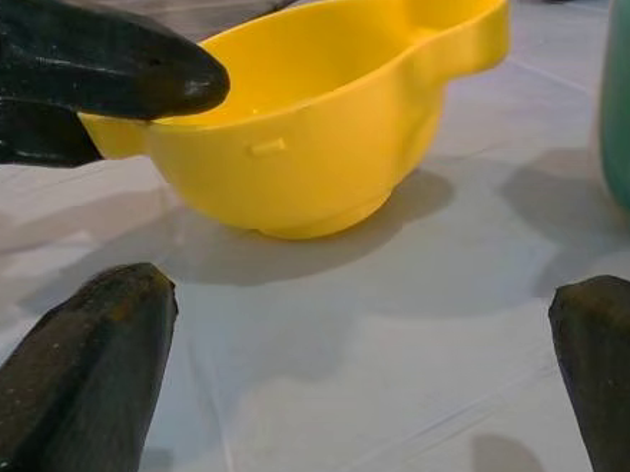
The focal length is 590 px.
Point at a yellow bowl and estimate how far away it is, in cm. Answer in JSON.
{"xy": [328, 116], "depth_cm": 15.8}
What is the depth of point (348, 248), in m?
0.21
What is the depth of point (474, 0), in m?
0.19
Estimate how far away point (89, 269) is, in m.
0.22
